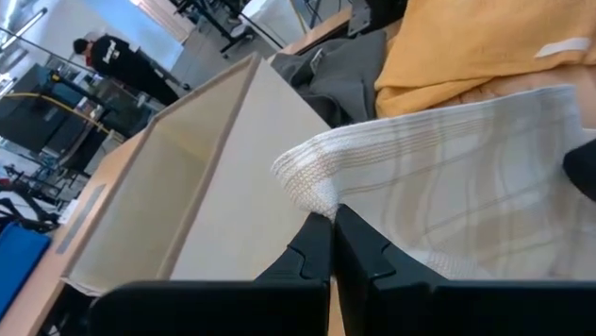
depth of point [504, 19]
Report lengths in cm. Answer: It's about 36.9 cm away.
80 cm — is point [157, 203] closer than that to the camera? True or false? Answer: true
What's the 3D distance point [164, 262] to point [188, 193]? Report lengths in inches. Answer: Roughly 12.5 in.
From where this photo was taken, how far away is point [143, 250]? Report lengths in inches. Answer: Roughly 17.9 in.
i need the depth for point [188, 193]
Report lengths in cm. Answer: Depth: 54.5 cm.
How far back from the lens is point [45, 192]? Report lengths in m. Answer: Approximately 2.546 m.
